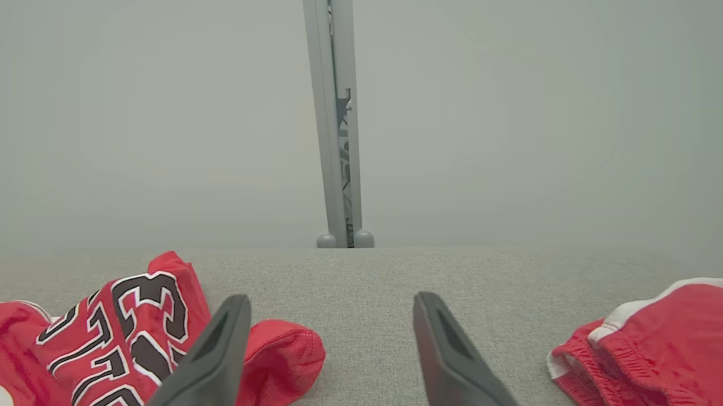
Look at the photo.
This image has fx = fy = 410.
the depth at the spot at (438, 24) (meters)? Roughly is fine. It's 0.66 meters away.
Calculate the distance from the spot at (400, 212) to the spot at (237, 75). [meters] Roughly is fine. roughly 0.37 meters
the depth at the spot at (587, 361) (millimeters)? It's about 258 millimeters away.
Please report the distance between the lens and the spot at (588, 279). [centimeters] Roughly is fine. I'd say 41 centimeters.
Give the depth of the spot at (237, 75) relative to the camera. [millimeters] Roughly 696 millimeters.
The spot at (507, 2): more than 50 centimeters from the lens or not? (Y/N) Y
